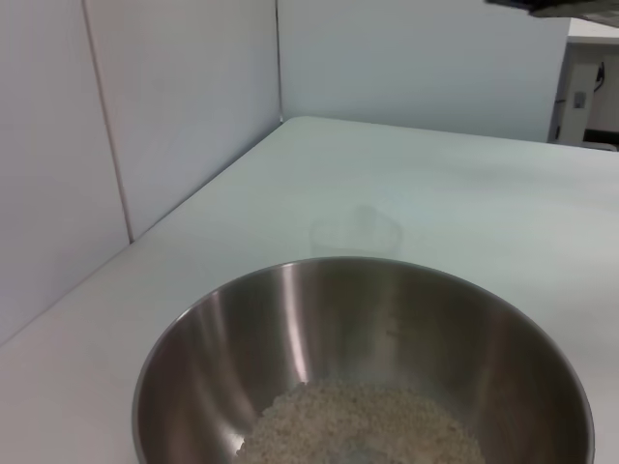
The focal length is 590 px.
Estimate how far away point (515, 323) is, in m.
0.351
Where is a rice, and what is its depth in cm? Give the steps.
Pixel: (363, 425)
Edge pixels: (256, 421), (458, 421)
Size in pixels = 458 - 256 = 202 px
Real size ≈ 12.8 cm
Distance = focal length * real size / size in pixels = 590 * 12.8 / 202 = 37.4 cm
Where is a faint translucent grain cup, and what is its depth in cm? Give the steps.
Pixel: (355, 235)
Edge pixels: (311, 230), (401, 231)
Size in pixels = sqrt((401 - 311)^2 + (231 - 230)^2) = 90 px
Real size ≈ 9.2 cm
Distance = focal length * real size / size in pixels = 590 * 9.2 / 90 = 60.3 cm
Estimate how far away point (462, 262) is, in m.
0.540
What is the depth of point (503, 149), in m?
0.757
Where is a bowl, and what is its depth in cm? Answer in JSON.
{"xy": [291, 330], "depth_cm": 40.9}
